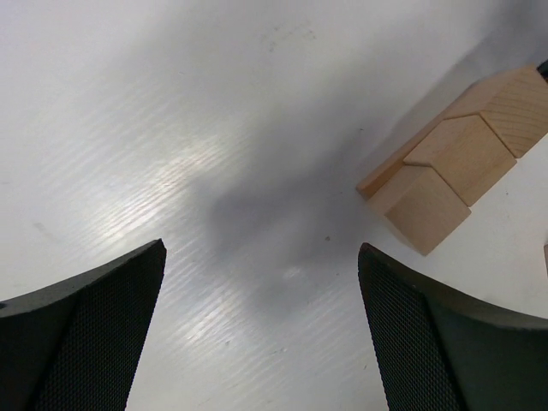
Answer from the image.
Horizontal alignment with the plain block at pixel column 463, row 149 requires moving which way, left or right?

right

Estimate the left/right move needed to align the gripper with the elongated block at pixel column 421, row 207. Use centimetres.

7.3 cm to the right

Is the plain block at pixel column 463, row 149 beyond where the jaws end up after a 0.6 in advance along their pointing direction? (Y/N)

Y

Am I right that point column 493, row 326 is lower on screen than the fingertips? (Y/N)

Y

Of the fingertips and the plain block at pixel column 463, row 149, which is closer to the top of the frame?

the plain block at pixel column 463, row 149

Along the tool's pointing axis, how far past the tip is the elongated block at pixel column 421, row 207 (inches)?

approx. 0.6 in

